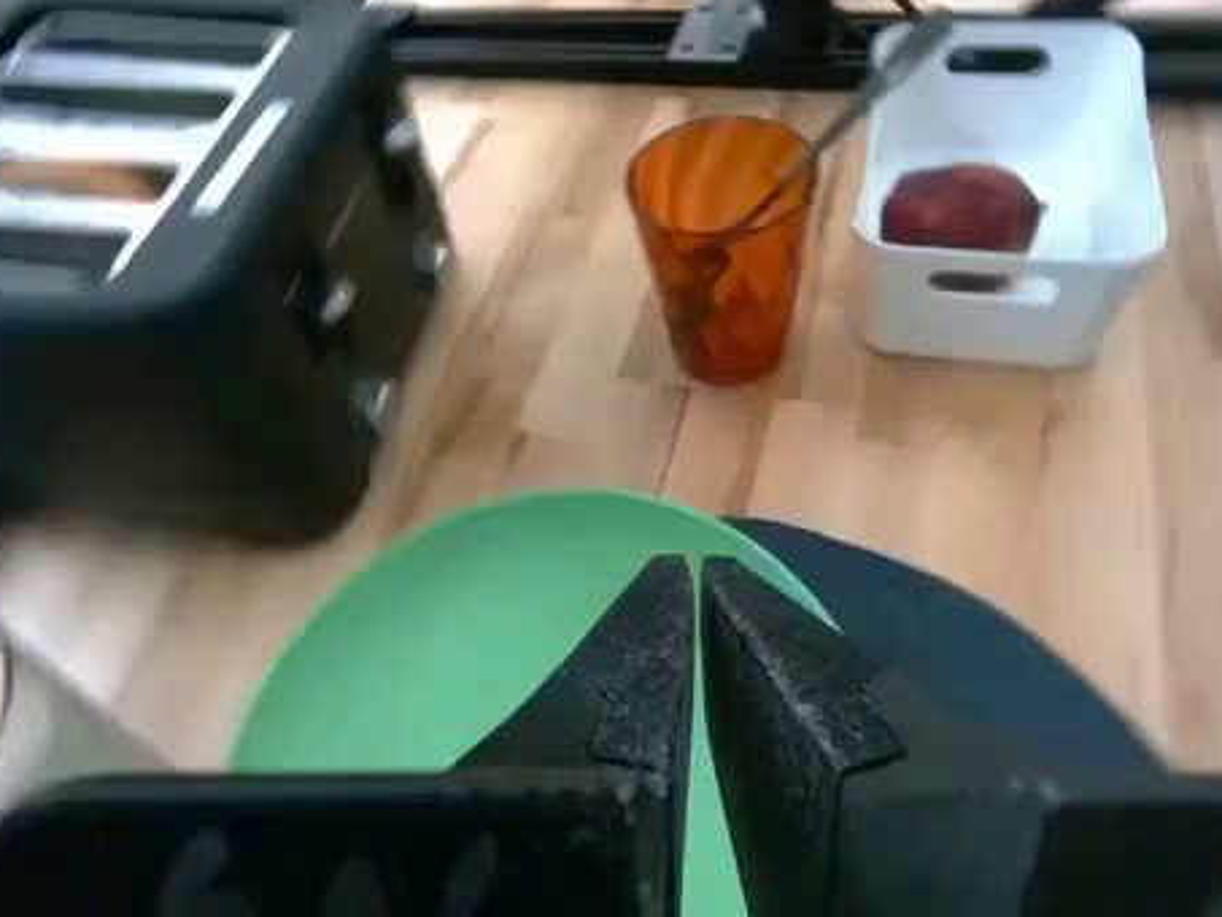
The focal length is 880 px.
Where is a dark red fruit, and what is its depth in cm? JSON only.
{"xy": [958, 206], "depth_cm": 44.2}
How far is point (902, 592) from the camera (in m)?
0.382
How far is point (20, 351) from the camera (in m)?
0.331
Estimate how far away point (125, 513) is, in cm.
44.4
